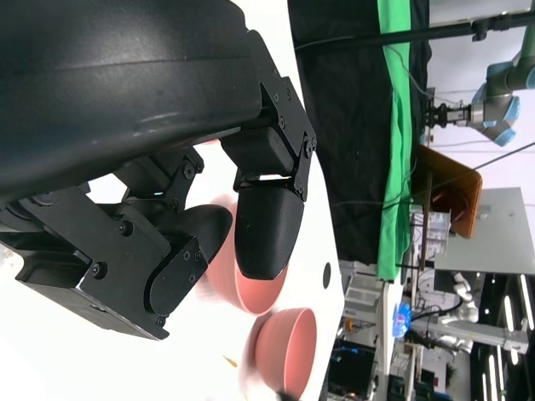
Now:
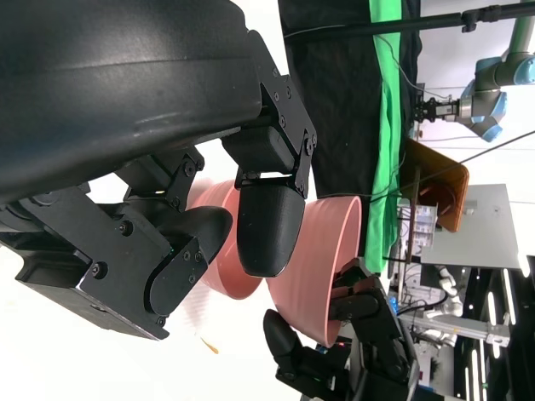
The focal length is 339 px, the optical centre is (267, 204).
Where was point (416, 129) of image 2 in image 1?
[427, 134]
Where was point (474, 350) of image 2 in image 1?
[491, 356]
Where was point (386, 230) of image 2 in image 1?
[399, 237]
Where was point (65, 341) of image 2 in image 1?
[95, 360]
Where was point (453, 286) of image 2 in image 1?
[468, 291]
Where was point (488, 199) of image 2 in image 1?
[502, 203]
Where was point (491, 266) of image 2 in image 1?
[506, 272]
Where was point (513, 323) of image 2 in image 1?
[531, 329]
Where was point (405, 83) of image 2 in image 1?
[415, 91]
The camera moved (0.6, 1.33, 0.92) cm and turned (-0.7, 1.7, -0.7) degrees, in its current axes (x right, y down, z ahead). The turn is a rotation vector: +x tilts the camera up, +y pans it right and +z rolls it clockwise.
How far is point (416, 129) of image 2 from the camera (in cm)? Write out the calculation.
Same point in image 1: (427, 134)
Lens distortion: small
Corrected for the turn = (427, 134) rotated by (0.7, -1.7, 0.7) degrees = (416, 133)
Parallax in y = 133 − 129 = 4 px, too small to triangulate
Depth by eye ≈ 148.2 cm
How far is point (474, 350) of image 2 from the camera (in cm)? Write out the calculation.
Same point in image 1: (491, 356)
Lens distortion: small
Corrected for the turn = (491, 356) rotated by (0.7, -1.7, 0.7) degrees = (474, 351)
Parallax in y = 351 − 350 = 1 px, too small to triangulate
Depth by eye ≈ 377.6 cm
